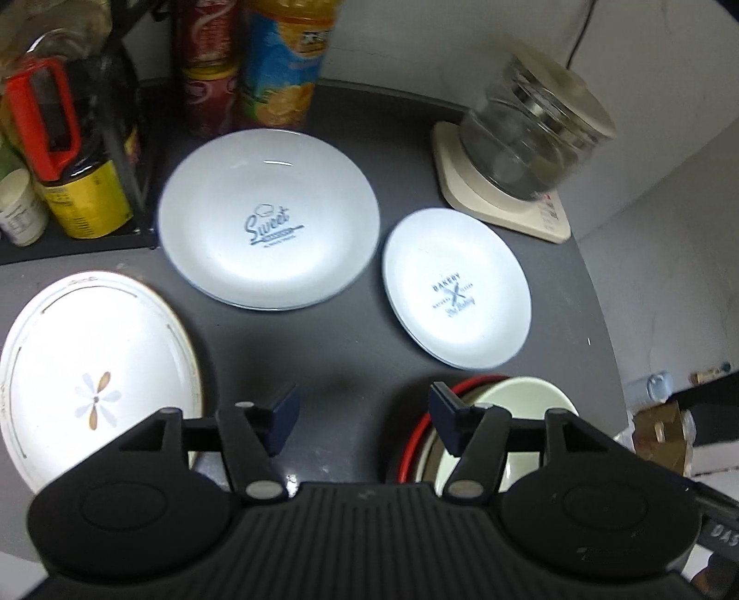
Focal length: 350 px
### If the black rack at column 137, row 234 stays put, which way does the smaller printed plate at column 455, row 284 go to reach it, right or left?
Left

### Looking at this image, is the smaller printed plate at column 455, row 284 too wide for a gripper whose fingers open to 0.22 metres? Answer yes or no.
No

